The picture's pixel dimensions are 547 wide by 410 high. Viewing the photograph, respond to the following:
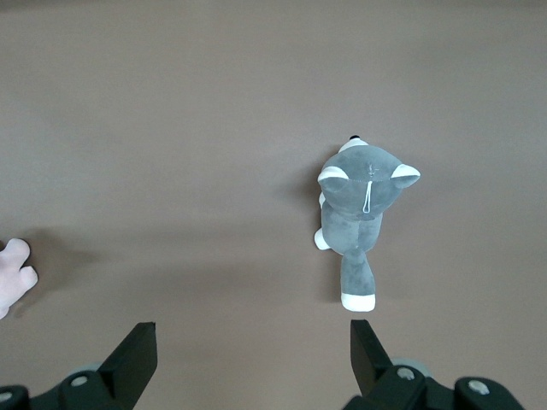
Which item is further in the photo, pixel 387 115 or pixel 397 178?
pixel 387 115

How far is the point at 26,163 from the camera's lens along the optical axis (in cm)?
59.9

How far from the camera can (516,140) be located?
23.86 inches

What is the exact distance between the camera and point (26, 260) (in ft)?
1.998

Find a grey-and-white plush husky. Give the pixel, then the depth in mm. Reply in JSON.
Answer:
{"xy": [363, 201], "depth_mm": 463}

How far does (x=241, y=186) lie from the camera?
606 millimetres

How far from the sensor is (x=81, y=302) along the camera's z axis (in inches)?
24.28

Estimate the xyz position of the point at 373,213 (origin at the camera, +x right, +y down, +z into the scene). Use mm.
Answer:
(142, 10, 480)

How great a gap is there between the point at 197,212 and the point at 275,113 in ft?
0.756

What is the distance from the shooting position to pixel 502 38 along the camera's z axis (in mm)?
594

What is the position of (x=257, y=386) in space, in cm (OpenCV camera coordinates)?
(-3.5, 34.7, 63.2)

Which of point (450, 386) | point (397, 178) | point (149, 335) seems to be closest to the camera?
point (149, 335)

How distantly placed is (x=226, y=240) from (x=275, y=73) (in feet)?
1.041

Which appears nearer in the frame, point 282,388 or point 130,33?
point 130,33

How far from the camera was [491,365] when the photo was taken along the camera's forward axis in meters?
0.633

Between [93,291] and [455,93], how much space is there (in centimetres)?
76.3

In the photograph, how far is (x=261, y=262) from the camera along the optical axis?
0.616m

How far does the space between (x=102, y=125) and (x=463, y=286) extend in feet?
2.411
